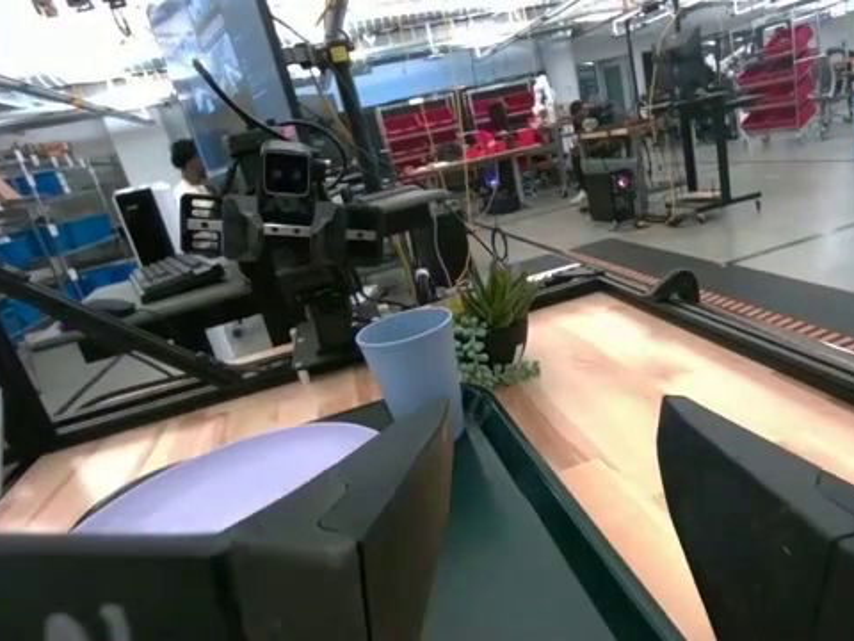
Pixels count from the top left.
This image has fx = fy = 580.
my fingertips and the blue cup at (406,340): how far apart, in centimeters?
Around 36.4 cm

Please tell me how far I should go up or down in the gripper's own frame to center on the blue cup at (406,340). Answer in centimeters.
12.3 cm down

